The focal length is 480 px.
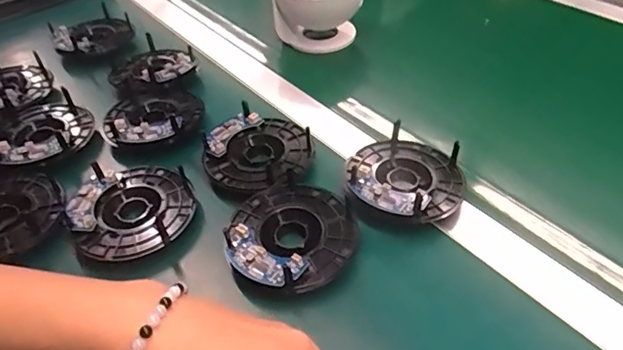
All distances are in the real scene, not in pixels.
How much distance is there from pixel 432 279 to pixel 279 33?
0.379 m

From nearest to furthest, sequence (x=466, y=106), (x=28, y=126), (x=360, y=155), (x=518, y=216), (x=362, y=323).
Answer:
(x=362, y=323)
(x=518, y=216)
(x=360, y=155)
(x=28, y=126)
(x=466, y=106)

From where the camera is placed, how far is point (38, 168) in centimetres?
44.2

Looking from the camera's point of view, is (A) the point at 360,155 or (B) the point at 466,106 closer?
(A) the point at 360,155

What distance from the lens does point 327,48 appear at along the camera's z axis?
2.060 ft

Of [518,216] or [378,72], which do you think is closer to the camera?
[518,216]

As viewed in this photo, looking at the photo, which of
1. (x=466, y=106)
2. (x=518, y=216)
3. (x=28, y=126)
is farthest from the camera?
(x=466, y=106)

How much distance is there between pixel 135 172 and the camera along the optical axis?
17.05 inches

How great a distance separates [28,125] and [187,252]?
24.0 cm

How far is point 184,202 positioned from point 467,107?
785 millimetres

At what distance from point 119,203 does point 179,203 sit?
0.169 ft

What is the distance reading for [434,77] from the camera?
1043 mm

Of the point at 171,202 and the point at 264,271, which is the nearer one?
the point at 264,271

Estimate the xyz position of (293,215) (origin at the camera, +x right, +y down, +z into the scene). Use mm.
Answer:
(-14, 32, 386)

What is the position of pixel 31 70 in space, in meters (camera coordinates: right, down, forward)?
(-0.327, -0.123, 0.562)

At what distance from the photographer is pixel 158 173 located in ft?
1.414

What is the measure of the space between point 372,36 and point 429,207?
0.713 m

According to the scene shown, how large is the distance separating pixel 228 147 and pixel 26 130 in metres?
0.213

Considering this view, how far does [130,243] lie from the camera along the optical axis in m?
0.377

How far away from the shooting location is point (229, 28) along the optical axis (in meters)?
0.763

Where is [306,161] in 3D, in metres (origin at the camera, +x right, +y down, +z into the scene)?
(-0.005, -0.012, 0.437)

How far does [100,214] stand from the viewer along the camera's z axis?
40.0 cm

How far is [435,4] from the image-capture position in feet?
3.195
